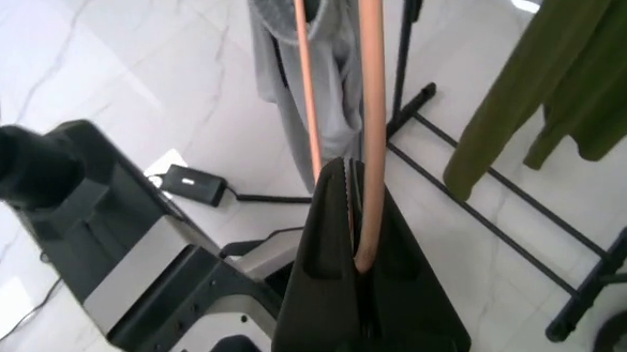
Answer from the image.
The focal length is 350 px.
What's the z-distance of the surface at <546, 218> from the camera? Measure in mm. Around 1001 mm.
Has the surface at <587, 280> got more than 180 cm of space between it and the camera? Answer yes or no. no
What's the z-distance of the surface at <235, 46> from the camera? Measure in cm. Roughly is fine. It's about 136 cm away.
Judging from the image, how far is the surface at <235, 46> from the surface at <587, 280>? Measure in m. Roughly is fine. Close to 1.40 m.
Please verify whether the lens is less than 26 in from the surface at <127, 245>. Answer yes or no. yes
